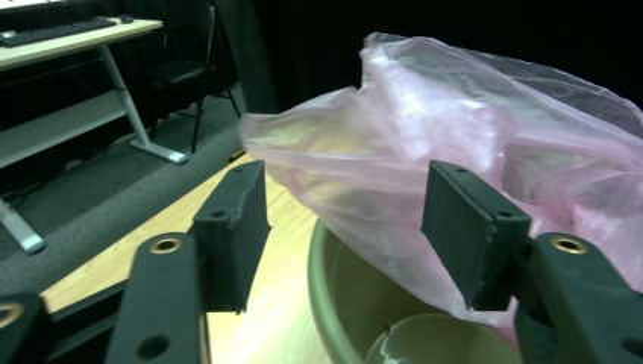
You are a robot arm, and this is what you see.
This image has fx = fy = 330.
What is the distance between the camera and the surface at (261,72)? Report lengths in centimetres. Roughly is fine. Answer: Around 154cm.
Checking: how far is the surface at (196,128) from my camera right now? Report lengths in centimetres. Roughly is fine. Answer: Roughly 196cm from the viewpoint.
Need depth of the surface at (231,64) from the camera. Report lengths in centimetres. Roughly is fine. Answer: I'd estimate 215cm.
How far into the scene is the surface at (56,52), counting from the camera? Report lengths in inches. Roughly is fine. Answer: Roughly 50in.
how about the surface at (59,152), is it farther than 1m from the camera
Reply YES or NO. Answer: YES
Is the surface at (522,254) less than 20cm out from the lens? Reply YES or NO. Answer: YES
